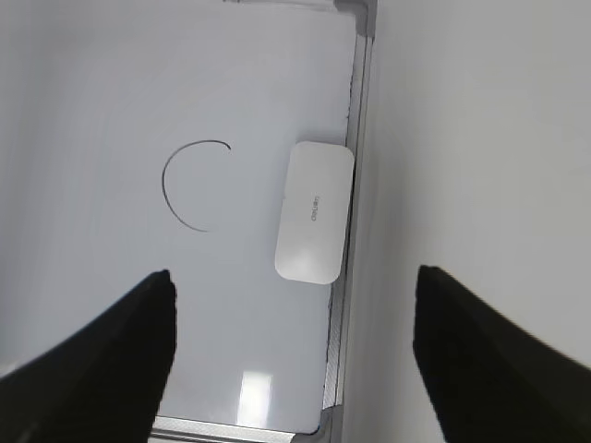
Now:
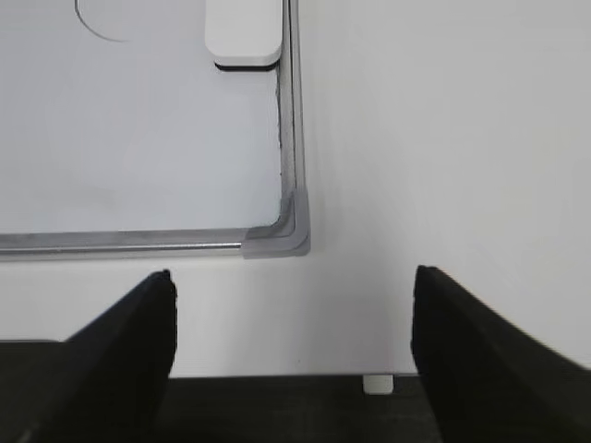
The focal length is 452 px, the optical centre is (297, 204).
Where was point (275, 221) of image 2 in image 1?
[315, 429]
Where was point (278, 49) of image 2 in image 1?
[336, 263]
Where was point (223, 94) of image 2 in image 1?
[285, 297]
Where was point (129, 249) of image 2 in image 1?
out of view
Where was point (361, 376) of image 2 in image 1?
out of view
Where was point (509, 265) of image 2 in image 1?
out of view
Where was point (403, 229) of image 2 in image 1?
out of view
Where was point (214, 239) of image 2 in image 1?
out of view
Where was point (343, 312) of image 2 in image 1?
out of view
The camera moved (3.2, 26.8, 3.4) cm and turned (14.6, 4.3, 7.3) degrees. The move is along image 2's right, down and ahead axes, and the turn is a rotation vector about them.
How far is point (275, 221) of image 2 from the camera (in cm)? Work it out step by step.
Match in image 1: (315, 429)
Lens distortion: small
With the camera's turn undone = (315, 429) rotated by (-14.6, -4.3, -7.3) degrees = (323, 594)
Parallax in y = 594 - 221 = 373 px
Pixels from centre = 594 - 204 = 390 px
Depth = (focal length * move down - pixels from centre * move ahead) / parallax = (452 * 26.8 - 390 * 3.4) / 373 = (12113.6 - 1326) / 373 = 10787.6 / 373 = 28.9 cm
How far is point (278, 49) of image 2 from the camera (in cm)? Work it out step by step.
Match in image 1: (336, 263)
Lens distortion: small
With the camera's turn undone = (336, 263) rotated by (-14.6, -4.3, -7.3) degrees = (319, 382)
Parallax in y = 382 - 49 = 333 px
Pixels from centre = 382 - 204 = 178 px
Depth = (focal length * move down - pixels from centre * move ahead) / parallax = (452 * 26.8 - 178 * 3.4) / 333 = (12113.6 - 605.2) / 333 = 11508.4 / 333 = 34.6 cm
